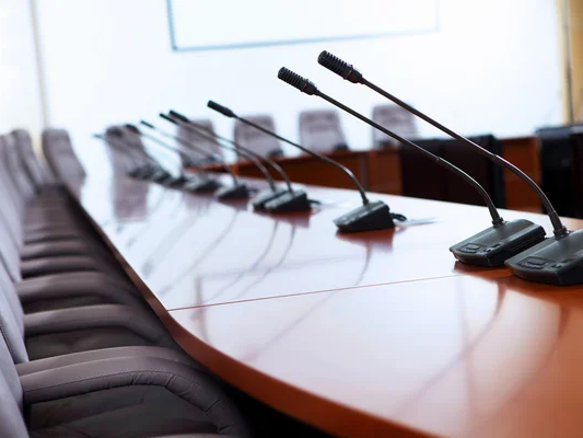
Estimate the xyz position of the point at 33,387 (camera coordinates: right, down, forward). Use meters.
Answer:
(-0.42, 0.28, 1.39)

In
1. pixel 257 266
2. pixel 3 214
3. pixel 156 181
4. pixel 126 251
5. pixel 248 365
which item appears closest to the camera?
pixel 248 365

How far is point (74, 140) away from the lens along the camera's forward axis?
9930 millimetres

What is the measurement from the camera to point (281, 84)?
1021 centimetres

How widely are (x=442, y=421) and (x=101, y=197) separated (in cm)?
433

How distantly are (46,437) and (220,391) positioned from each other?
374mm

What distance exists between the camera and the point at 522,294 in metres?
1.28

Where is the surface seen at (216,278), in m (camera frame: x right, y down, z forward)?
(-0.15, 0.12, 1.70)

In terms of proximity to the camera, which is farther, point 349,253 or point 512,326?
point 349,253

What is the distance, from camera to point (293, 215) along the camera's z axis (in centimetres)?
286

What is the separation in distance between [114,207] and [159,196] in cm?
56

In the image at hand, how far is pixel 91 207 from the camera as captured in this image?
13.6 feet

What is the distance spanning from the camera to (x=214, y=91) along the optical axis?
10038 mm

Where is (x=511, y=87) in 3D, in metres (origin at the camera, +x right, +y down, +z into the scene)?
(2.94, -1.76, 11.18)

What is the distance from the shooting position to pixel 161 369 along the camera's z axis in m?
1.40

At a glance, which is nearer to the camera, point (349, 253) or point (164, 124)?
point (349, 253)

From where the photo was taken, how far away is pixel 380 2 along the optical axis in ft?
34.4

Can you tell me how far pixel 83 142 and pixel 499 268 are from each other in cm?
904

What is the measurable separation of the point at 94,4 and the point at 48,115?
138 centimetres

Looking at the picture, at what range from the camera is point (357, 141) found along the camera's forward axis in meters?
11.0

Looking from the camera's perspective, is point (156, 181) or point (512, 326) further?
point (156, 181)

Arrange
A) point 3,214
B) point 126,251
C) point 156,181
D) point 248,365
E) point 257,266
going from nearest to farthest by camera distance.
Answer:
point 248,365, point 257,266, point 126,251, point 3,214, point 156,181

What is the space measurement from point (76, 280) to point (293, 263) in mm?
808
